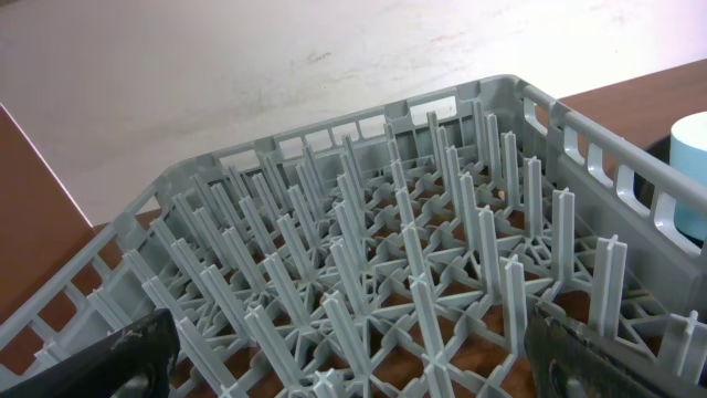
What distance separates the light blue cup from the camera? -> I'd estimate 26.4 cm.
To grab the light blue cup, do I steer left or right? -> My answer: right.
